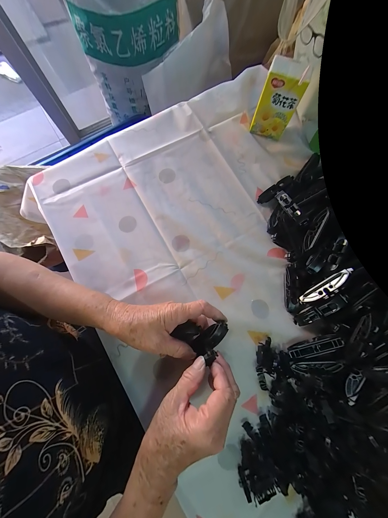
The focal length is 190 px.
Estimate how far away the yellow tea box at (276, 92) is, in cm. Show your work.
Edges: (294, 60), (268, 138)
True span: about 15.0 cm
Span in the image = sqrt((294 - 268)^2 + (138 - 60)^2) = 82 px
Depth = focal length * true span / span in the image = 190 * 15.0 / 82 = 34.8 cm
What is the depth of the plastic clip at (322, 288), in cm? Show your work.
Edges: (300, 302), (353, 270)
True span: about 9.0 cm
Span in the image = sqrt((353 - 300)^2 + (302 - 270)^2) = 62 px
Depth = focal length * true span / span in the image = 190 * 9.0 / 62 = 27.6 cm
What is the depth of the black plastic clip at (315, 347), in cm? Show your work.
Edges: (289, 354), (343, 341)
True span: about 8.5 cm
Span in the image = sqrt((343 - 289)^2 + (354 - 341)^2) = 56 px
Depth = focal length * true span / span in the image = 190 * 8.5 / 56 = 28.8 cm
